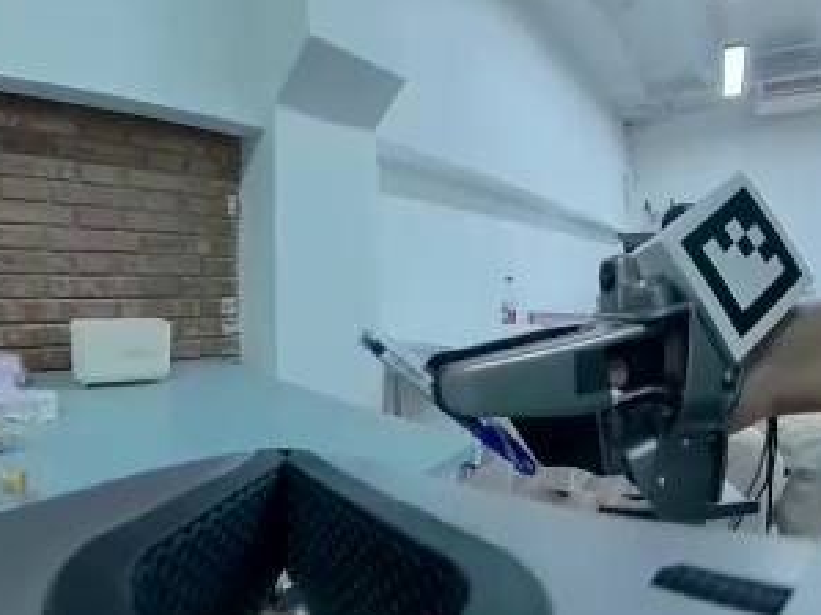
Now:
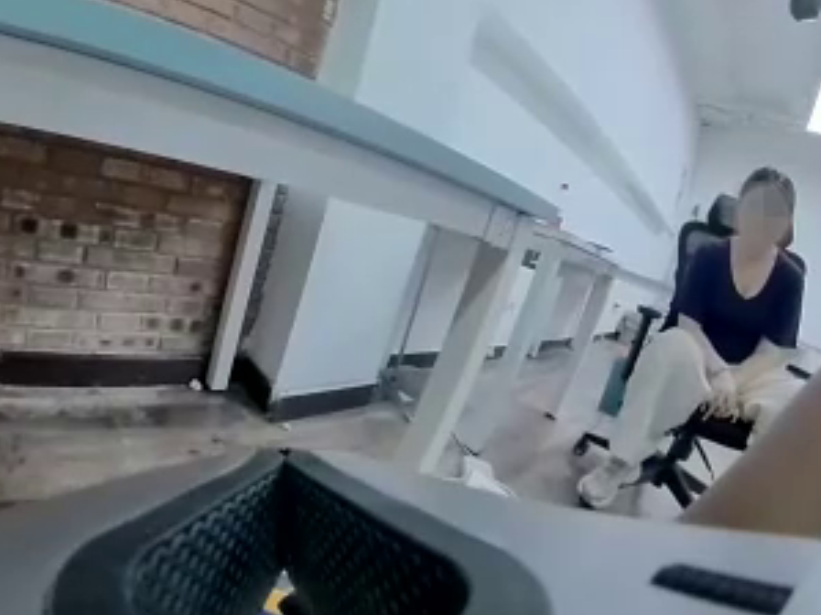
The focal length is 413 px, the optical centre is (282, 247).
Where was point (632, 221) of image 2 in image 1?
[583, 245]
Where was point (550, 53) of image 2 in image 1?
[459, 151]
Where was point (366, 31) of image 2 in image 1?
[271, 227]
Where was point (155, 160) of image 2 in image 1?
hidden
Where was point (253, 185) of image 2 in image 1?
hidden
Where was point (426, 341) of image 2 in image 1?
hidden
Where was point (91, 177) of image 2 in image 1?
hidden
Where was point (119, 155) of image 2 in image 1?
hidden
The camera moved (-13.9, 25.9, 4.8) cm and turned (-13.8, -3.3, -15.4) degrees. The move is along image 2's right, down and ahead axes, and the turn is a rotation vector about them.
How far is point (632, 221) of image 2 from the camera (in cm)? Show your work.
Match in image 1: (583, 245)
Lens distortion: too large to triangulate
Estimated depth ≈ 313.6 cm
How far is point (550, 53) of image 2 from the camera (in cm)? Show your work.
Match in image 1: (459, 151)
Lens distortion: too large to triangulate
Estimated depth ≈ 152.5 cm
